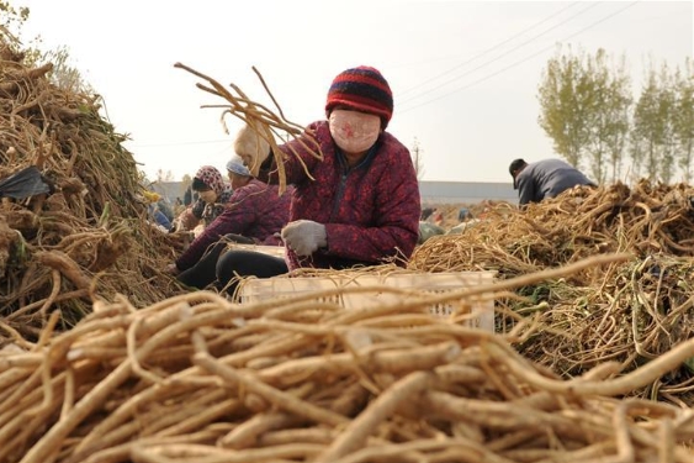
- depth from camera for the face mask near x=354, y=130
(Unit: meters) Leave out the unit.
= 4.789
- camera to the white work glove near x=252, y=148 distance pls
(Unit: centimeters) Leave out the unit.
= 472.8
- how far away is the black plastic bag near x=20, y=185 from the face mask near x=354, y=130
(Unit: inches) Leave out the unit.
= 42.4
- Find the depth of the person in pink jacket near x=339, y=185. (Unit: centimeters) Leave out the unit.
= 489.5
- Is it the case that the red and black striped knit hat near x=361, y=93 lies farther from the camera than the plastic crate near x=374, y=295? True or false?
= true
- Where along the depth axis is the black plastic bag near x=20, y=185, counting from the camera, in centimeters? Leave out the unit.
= 463.6
